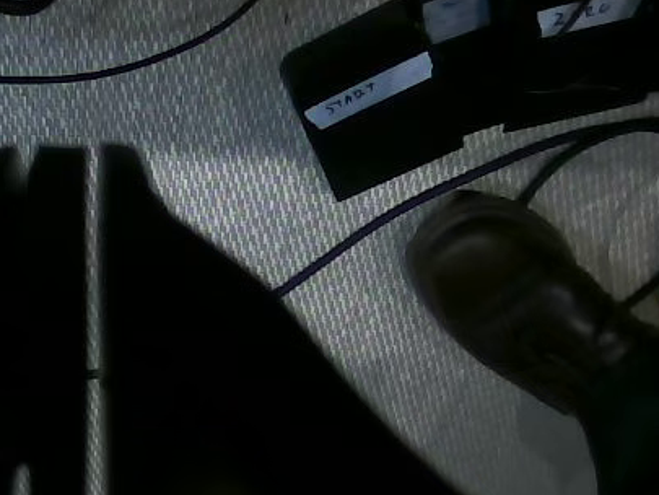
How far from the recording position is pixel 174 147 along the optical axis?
0.519 m

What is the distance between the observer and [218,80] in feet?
1.668

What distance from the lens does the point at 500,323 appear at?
21.57 inches

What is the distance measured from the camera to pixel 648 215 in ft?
2.003

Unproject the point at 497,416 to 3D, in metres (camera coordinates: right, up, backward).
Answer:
(0.112, -0.118, -0.665)

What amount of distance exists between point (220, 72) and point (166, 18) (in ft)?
0.144

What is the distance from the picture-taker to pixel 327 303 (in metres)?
0.586

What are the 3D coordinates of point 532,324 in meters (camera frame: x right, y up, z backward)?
(0.111, -0.044, -0.545)

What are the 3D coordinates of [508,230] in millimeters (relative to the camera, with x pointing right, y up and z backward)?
(98, 10, -546)

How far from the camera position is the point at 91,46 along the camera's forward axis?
0.478 m

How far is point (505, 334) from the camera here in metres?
0.550

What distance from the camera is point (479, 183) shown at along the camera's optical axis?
22.48 inches

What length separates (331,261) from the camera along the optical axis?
57.3 cm
